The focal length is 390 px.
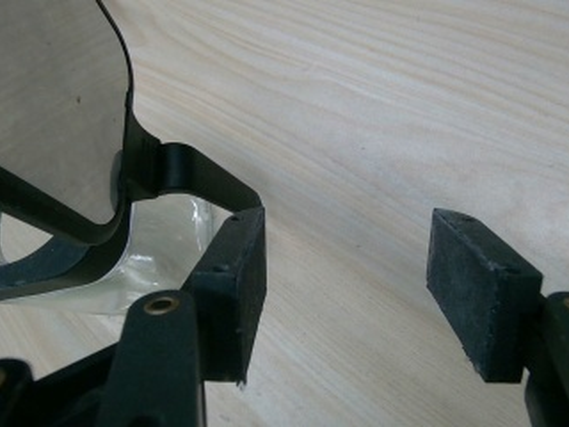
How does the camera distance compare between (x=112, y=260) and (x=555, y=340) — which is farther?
(x=112, y=260)

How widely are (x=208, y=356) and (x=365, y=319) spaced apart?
0.369ft

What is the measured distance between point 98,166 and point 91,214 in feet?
0.04

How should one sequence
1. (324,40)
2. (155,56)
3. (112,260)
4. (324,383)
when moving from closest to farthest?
1. (112,260)
2. (324,383)
3. (324,40)
4. (155,56)

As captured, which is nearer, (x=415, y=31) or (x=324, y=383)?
(x=324, y=383)

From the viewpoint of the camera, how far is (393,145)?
0.20 metres

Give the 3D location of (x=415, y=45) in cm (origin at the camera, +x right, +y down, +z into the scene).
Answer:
(7.4, -9.5, 21.2)

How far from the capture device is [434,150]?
0.619 ft

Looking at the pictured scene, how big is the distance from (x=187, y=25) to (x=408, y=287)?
0.761 ft

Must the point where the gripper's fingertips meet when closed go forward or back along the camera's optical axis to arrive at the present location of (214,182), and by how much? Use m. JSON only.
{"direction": "forward", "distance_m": 0.043}

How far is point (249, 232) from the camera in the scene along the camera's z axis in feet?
0.30

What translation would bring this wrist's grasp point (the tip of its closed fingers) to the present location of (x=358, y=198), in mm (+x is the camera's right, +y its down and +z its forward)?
(19, -14, 82)

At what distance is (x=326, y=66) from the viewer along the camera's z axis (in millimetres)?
227

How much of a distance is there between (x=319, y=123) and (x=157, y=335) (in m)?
0.17

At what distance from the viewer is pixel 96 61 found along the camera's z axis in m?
0.11

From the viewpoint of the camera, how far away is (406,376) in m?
0.16

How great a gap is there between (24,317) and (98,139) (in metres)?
0.18

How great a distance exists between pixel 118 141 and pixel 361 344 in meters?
0.13

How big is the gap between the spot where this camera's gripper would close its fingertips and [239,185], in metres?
0.07

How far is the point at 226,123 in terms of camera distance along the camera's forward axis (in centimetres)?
23.6

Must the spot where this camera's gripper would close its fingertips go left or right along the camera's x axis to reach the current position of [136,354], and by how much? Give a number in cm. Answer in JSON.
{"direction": "left", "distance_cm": 4.0}

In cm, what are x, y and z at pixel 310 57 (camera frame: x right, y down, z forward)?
(1.6, -9.4, 23.3)

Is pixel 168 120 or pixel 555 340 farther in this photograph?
pixel 168 120

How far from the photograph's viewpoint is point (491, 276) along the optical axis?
0.225 ft

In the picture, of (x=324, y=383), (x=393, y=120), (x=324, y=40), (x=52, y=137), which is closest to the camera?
(x=52, y=137)

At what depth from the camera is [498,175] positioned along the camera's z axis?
0.17 meters

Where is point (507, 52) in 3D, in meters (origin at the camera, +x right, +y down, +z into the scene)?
(0.117, -0.085, 0.193)
